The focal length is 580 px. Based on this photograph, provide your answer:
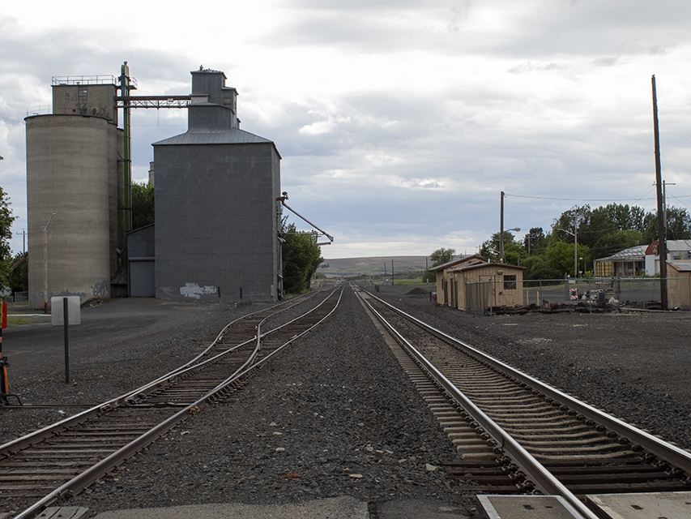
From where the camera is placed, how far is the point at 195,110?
186ft

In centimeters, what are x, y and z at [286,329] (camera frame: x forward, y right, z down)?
(2388, -241, 286)

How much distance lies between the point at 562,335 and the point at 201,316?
21439 mm

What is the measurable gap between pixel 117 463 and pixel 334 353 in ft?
32.7

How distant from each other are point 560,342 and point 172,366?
11215 mm

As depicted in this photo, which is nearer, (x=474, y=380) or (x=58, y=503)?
(x=58, y=503)

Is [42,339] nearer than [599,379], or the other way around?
[599,379]

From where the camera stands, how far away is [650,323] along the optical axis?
72.2ft

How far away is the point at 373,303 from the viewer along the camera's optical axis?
48.7 metres

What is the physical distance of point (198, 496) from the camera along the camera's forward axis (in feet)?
16.9

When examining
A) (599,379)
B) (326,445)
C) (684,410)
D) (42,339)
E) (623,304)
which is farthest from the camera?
(623,304)

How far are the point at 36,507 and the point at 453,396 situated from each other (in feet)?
19.9

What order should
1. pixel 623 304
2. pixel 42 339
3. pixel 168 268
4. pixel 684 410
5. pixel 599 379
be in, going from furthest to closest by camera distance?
pixel 168 268, pixel 623 304, pixel 42 339, pixel 599 379, pixel 684 410

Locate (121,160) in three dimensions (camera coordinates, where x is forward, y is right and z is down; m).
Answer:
(59.07, -22.35, -9.84)

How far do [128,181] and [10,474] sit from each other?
188 feet

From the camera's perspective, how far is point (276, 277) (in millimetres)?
56180

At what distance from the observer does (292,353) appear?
16079 millimetres

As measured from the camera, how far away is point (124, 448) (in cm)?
633

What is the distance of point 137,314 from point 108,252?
18713 millimetres

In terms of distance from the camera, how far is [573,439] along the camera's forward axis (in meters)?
6.80

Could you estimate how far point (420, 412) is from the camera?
27.3 feet

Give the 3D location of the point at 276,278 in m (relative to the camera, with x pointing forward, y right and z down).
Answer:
(56.12, -6.58, 1.83)
